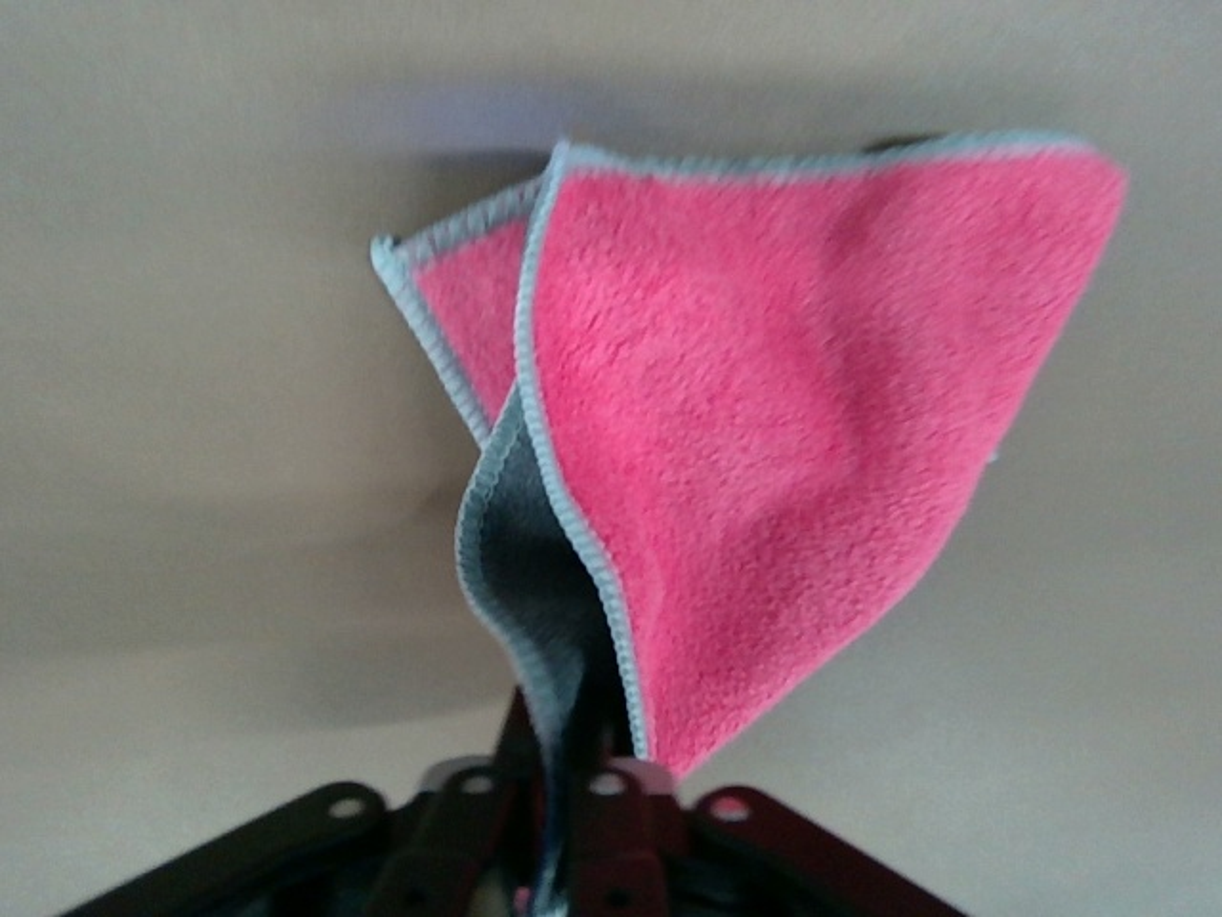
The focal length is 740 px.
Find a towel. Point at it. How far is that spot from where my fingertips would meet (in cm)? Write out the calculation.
Where the fingertips would meet: pixel (567, 730), depth ≈ 16.4 cm
Towel: pixel (736, 381), depth ≈ 16.0 cm
Ahead = object depth - fingertip depth = 16.0 - 16.4 = -0.4 cm
Right of the fingertips ≈ 3.7 cm
Down from the fingertips ≈ -7.7 cm
Distance = √(ahead² + right² + down²) = √((-0.4)² + 3.7² + (-7.7)²) = 8.6 cm
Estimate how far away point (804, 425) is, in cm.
16.6
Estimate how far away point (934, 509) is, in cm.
16.9
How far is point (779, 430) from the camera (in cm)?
16.4
